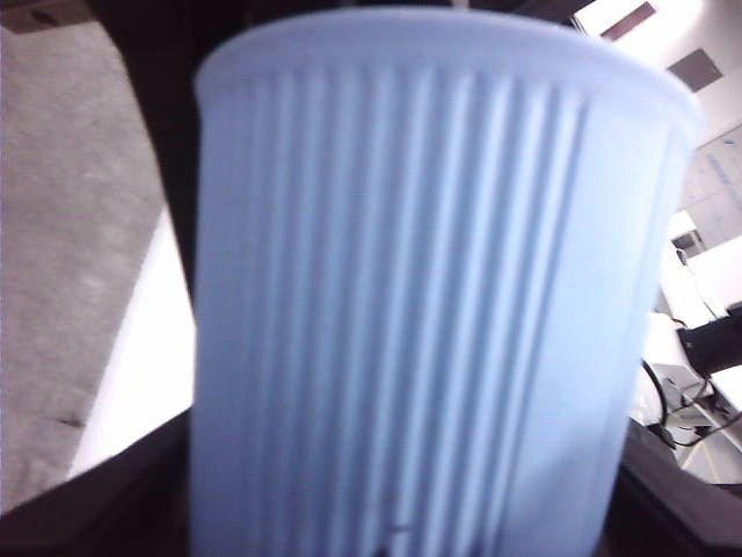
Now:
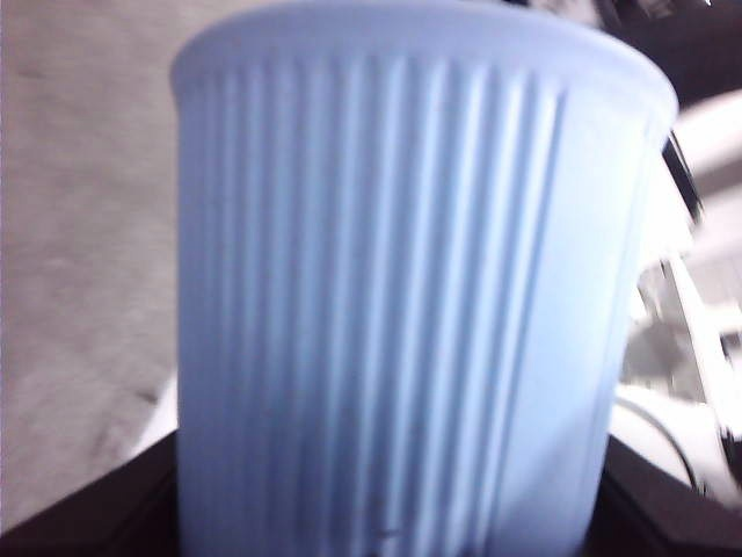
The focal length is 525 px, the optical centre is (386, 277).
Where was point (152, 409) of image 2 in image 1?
[78, 434]
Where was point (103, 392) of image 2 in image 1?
[19, 427]
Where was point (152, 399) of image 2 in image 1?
[76, 424]
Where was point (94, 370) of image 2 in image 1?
[4, 406]
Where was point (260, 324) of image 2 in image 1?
moved
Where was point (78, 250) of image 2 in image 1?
out of view
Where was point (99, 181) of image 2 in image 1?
out of view
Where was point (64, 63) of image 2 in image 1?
out of view
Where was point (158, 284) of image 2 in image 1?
[61, 305]
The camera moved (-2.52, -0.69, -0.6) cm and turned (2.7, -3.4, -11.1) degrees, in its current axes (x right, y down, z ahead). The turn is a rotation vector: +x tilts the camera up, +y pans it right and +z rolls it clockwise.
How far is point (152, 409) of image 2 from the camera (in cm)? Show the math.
Same point in image 1: (78, 434)
Lens distortion: small
Corrected for the turn = (78, 434) rotated by (-2.7, 3.4, 11.1) degrees = (89, 397)
Disparity in x = 89 − 152 = -63 px
Pixels from centre = 89 − 386 = -297 px
Depth = (focal length × move right − pixels from centre × move ahead) / disparity = (525 × (-2.52) − (-297) × (-0.6)) / (-63) = (-1323 − 178.2) / (-63) = -1501.2 / (-63) = 23.8 cm
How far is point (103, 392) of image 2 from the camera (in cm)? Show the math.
Same point in image 1: (19, 427)
Lens distortion: small
Corrected for the turn = (19, 427) rotated by (-2.7, 3.4, 11.1) degrees = (36, 378)
Disparity in x = 36 − 103 = -67 px
Pixels from centre = 36 − 386 = -350 px
Depth = (focal length × move right − pixels from centre × move ahead) / disparity = (525 × (-2.52) − (-350) × (-0.6)) / (-67) = (-1323 − 210) / (-67) = -1533 / (-67) = 22.9 cm
